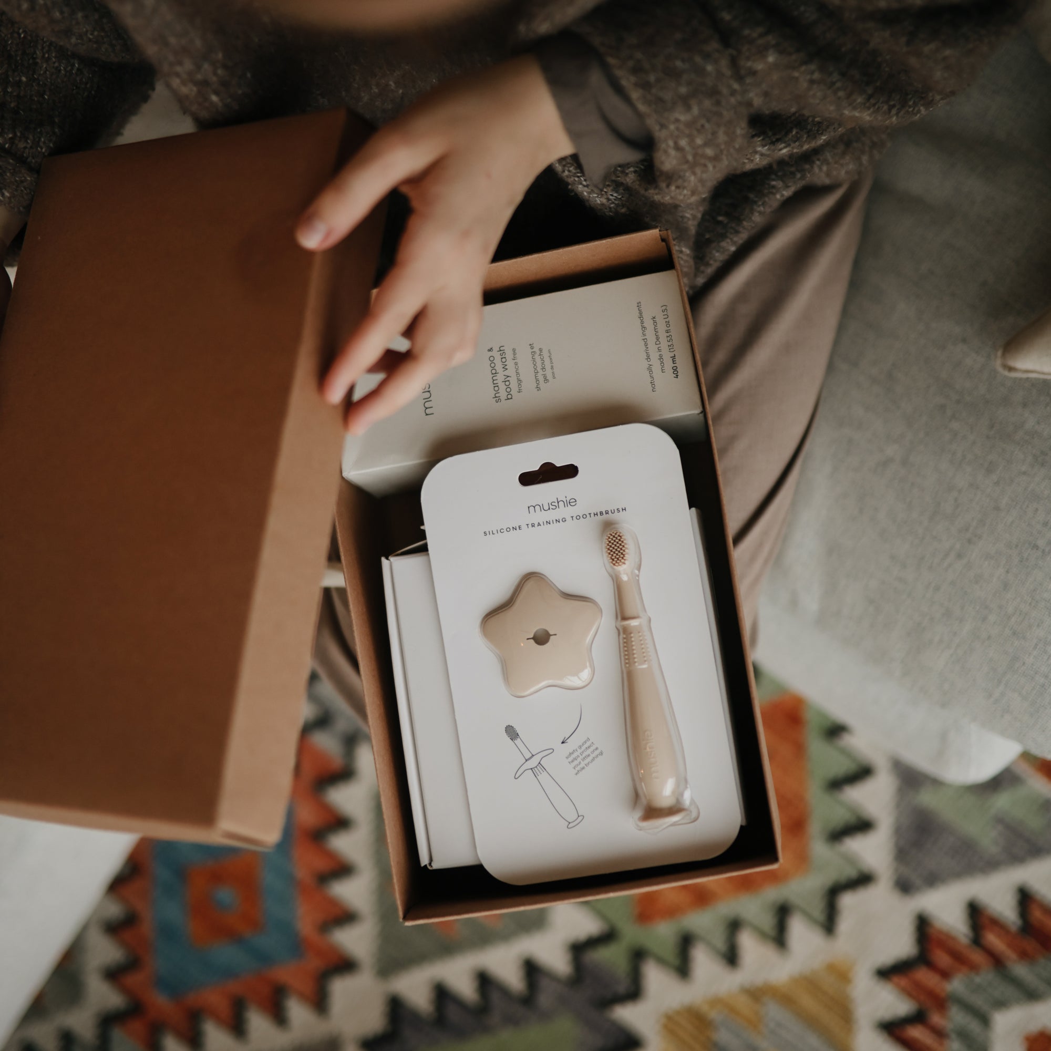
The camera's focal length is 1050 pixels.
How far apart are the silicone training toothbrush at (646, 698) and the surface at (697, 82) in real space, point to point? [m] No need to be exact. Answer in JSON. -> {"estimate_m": 0.25}
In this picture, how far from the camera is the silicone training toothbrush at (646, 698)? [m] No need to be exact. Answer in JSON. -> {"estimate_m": 0.46}
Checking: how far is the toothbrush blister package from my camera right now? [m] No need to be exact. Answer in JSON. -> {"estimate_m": 0.46}
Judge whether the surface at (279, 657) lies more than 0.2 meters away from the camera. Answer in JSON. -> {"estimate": true}
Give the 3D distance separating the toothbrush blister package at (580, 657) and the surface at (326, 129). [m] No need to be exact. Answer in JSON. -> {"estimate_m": 0.24}
